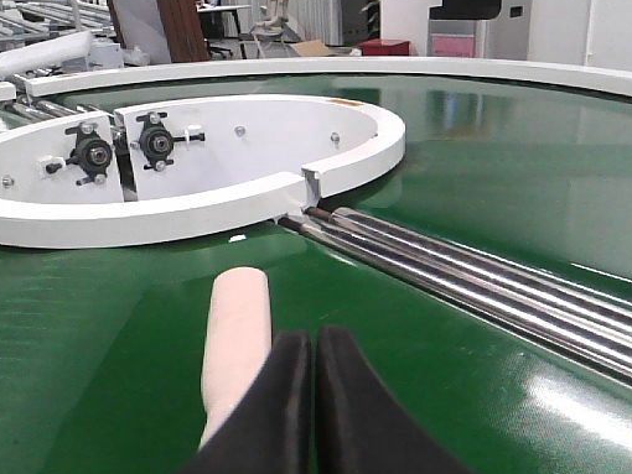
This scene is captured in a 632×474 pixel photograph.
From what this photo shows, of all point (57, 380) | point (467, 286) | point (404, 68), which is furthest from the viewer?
point (404, 68)

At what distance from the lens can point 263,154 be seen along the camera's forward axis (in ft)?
3.71

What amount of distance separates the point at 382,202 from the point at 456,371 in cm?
33.4

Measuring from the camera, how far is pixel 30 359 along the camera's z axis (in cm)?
44.2

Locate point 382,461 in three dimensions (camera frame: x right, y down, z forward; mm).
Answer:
(8, 27, 74)

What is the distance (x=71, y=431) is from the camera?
0.37 m

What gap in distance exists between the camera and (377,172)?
748 mm

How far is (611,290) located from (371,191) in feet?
1.05

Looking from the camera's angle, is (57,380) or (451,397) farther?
(57,380)

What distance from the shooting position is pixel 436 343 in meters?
0.44

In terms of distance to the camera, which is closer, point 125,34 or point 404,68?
point 404,68

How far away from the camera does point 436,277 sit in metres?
0.52

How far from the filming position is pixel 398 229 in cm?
62.6

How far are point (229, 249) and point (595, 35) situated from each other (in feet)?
10.81

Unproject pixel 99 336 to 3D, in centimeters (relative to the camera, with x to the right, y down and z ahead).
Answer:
(-16.3, 7.5, 46.5)

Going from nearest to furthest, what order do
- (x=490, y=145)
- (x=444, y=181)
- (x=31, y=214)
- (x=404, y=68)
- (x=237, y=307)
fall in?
(x=237, y=307)
(x=31, y=214)
(x=444, y=181)
(x=490, y=145)
(x=404, y=68)

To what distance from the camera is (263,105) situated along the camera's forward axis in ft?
3.65

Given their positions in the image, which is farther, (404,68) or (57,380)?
(404,68)

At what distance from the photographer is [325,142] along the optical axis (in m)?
1.07

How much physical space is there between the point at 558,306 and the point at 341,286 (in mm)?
169

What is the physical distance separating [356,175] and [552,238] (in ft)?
0.75

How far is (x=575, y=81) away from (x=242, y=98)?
66.9cm

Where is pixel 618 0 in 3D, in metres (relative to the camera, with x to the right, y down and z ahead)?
(1.547, -1.213, 3.144)
